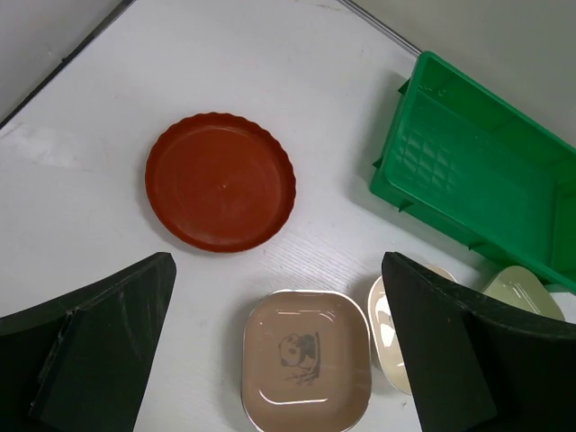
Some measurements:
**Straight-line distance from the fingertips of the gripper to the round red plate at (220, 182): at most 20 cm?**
No

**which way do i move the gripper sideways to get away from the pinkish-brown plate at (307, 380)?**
left

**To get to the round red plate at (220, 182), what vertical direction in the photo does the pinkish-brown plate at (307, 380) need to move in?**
up

